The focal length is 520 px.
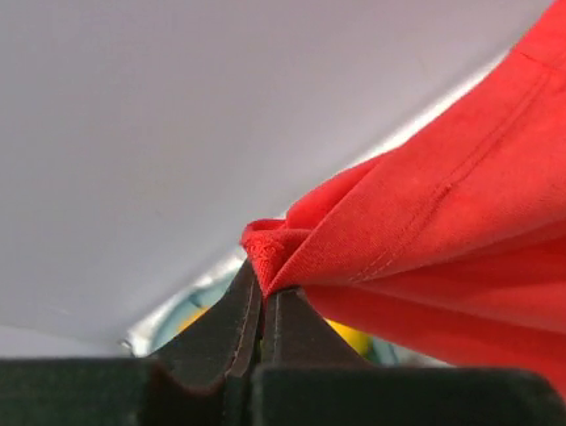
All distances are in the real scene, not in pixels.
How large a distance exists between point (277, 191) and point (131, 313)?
0.250m

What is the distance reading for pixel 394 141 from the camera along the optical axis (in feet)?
1.910

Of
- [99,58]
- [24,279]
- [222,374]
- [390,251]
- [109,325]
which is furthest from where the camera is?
[109,325]

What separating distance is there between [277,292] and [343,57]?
39.2 cm

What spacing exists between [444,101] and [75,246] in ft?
1.387

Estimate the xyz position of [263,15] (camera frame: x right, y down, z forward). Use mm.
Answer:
(-15, -155, 401)

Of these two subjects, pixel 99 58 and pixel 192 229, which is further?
pixel 192 229

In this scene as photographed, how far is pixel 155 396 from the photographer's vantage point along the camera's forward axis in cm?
4.0

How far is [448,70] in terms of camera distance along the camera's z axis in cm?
53.7

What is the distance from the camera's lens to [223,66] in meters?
0.425

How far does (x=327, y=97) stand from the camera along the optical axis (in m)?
0.500

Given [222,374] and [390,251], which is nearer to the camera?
[222,374]

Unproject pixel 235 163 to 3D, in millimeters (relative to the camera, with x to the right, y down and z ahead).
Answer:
(-48, -50, 522)

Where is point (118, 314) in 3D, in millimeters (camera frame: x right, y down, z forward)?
(-206, 127, 649)

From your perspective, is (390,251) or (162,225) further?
(162,225)

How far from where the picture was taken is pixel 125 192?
1.616 feet

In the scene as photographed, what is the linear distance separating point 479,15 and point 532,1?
64 mm

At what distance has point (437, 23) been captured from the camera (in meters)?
0.479

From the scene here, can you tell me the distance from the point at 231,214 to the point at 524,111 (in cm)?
43.4

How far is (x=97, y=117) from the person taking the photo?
414 millimetres

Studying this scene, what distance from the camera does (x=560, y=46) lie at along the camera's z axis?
194 millimetres

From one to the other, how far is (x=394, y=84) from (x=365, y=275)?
42.0 cm

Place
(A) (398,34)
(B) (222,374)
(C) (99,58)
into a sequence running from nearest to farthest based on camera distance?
(B) (222,374) < (C) (99,58) < (A) (398,34)
